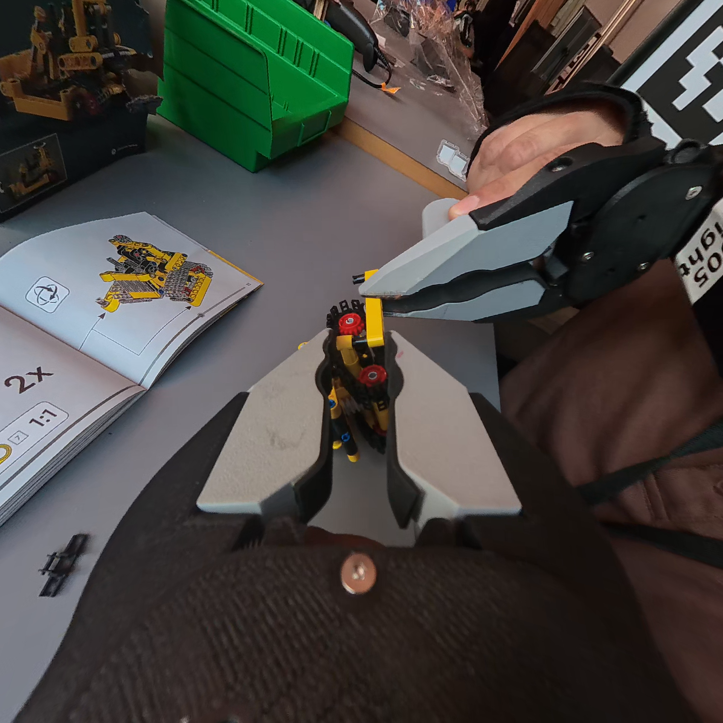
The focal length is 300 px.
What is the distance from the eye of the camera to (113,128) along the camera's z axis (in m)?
0.232

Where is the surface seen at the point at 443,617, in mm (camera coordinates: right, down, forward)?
(12, 38, 45)

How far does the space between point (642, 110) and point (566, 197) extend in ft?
0.185

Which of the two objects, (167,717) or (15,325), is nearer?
(167,717)

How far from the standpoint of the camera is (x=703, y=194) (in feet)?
0.438

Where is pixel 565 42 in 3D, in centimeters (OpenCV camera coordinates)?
(117.8, -184.0, 174.9)

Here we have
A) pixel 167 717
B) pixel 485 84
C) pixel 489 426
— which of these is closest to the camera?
pixel 167 717

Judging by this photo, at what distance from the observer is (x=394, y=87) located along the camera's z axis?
595mm

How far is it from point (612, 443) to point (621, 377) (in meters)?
0.052

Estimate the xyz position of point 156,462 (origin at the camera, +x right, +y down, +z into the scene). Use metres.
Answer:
(-0.106, 0.052, 0.156)

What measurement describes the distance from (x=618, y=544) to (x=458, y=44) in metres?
0.830

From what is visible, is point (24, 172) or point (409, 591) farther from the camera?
point (24, 172)

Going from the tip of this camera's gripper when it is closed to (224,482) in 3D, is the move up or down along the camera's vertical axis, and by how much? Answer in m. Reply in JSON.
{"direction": "down", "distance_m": 0.042}

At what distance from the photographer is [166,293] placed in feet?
0.626

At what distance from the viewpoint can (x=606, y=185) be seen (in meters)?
0.126

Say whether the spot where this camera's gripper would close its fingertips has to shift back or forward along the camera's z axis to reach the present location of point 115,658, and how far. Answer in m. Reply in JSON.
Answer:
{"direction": "back", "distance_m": 0.111}

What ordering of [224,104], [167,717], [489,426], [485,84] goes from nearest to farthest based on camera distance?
[167,717], [489,426], [224,104], [485,84]

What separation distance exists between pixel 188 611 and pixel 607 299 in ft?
1.131

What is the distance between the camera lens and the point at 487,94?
237.2 cm

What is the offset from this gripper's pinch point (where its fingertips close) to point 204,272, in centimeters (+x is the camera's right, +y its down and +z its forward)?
(-11.4, -5.0, 6.9)

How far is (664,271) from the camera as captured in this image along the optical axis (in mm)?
238

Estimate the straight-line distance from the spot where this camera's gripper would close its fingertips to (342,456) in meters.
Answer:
0.091

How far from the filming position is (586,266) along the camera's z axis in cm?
15.6

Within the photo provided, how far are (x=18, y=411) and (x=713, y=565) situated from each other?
1.108 ft

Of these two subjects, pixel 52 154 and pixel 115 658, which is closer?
pixel 115 658

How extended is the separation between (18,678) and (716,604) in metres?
0.289

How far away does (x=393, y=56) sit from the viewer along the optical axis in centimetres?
73.1
